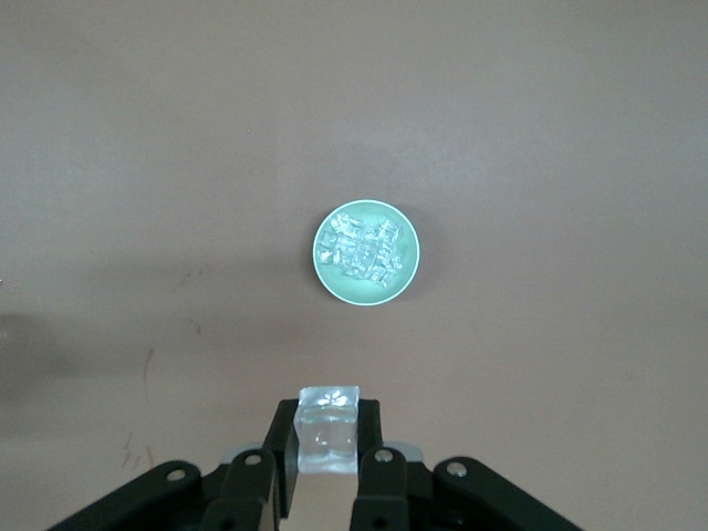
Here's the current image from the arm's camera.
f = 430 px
What's the camera's distance to the ice @ (328,409) in cm? -> I'd estimate 14.0 cm.
Across, is the ice @ (328,409) bigger than 4 cm? Reply YES or NO. -> NO
What's the distance to the green bowl @ (357,292) from the camera position in cm? -> Depth: 57.4 cm.
